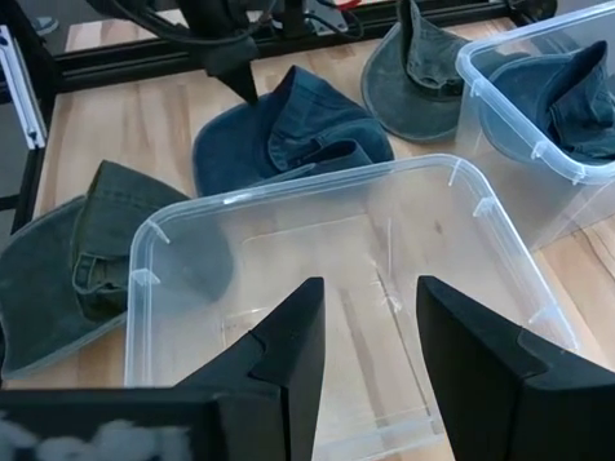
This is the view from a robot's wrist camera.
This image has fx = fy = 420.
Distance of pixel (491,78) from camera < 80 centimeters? Yes
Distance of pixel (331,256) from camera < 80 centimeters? Yes
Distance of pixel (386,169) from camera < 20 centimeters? No
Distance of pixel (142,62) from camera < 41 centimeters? No
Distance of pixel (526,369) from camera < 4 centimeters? No
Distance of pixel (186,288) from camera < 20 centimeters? No
